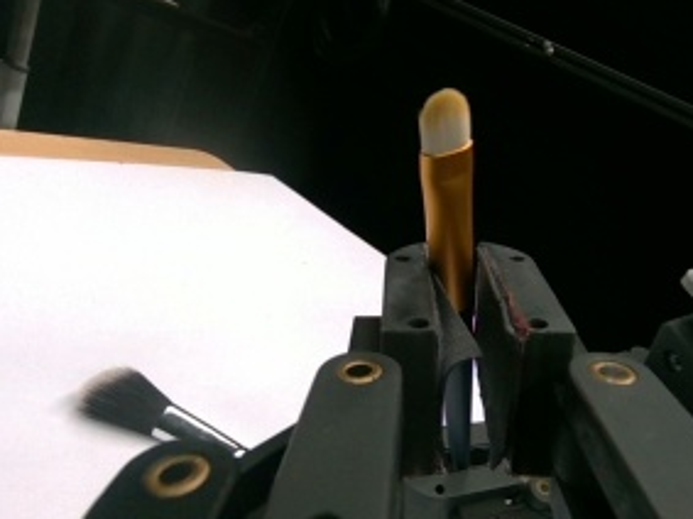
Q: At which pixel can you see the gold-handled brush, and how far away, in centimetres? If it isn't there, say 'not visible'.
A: column 446, row 204, 9cm
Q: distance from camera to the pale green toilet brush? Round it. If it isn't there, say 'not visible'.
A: not visible
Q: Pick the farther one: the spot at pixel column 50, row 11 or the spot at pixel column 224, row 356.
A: the spot at pixel column 50, row 11
